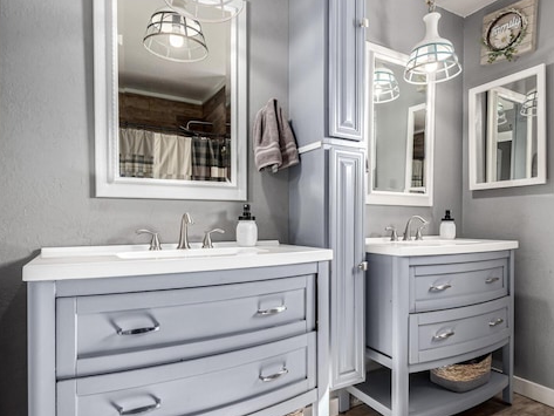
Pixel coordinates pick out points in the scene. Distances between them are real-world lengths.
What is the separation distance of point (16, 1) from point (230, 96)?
2.70 feet

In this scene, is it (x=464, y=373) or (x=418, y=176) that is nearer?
(x=464, y=373)

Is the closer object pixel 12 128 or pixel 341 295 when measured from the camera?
pixel 12 128

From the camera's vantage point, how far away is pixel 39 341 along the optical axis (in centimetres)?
83

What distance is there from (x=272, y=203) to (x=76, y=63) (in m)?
0.98

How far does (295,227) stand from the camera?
1740mm

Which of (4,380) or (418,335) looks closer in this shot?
(4,380)

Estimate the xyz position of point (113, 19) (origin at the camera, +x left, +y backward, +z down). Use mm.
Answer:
(655, -1468, -757)

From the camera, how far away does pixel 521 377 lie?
2.00 m

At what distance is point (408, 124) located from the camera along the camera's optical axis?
2195 mm

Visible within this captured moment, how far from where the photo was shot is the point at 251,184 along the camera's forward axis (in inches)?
67.7

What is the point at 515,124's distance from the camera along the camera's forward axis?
2.11m

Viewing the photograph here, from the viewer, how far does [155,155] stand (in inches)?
60.1

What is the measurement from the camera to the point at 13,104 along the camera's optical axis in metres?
1.32

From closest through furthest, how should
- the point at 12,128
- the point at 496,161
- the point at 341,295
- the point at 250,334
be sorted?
the point at 250,334
the point at 12,128
the point at 341,295
the point at 496,161

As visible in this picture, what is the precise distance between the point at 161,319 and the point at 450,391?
1578mm

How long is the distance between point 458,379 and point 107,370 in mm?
1651

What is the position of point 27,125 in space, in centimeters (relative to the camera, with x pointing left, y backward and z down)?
(90, -133, -30)

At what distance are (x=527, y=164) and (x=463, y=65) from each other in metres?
0.91

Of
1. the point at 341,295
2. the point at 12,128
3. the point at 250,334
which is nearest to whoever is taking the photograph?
the point at 250,334

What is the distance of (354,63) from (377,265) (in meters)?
0.96

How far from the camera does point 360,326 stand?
1.62 m

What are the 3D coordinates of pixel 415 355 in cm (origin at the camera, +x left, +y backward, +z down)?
(-62, -150, 66)
